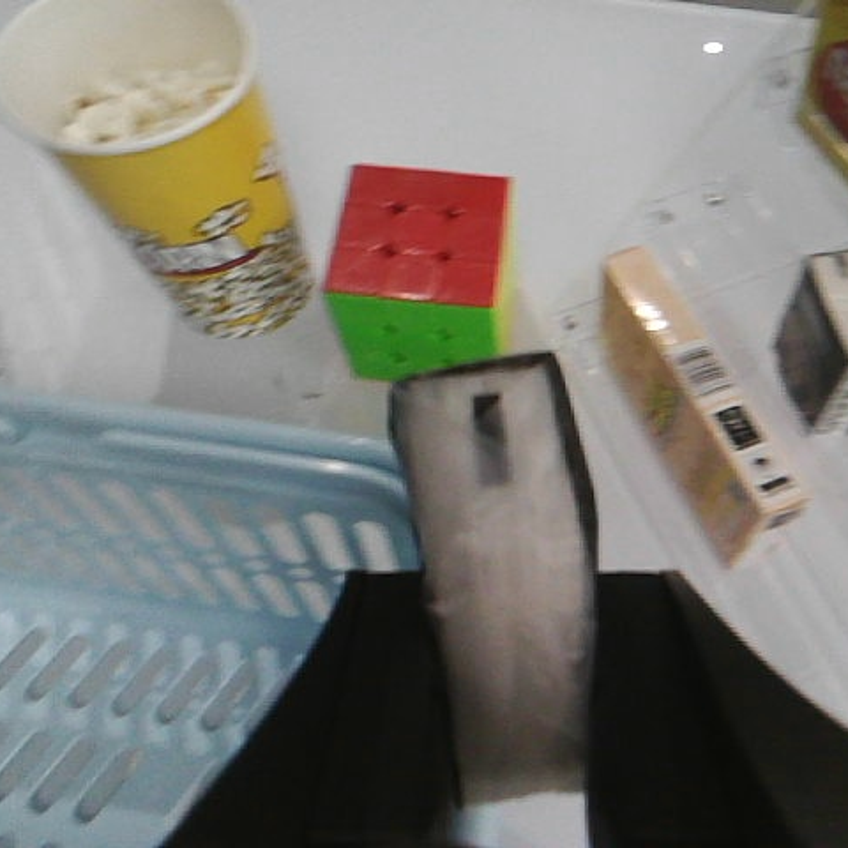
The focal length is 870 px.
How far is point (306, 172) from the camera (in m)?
0.59
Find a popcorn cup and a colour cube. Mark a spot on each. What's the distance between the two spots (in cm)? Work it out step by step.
Popcorn cup: at (191, 186), depth ≈ 39.8 cm
Colour cube: at (419, 287), depth ≈ 43.5 cm
Difference in the image plane ≈ 10.8 cm
Depth difference = 43.5 - 39.8 = 3.7 cm
Distance = sqrt(difference in the image plane^2 + depth difference^2) = sqrt(10.8^2 + 3.7^2) = 11.4 cm
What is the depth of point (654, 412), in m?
0.46
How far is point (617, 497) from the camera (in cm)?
47.8
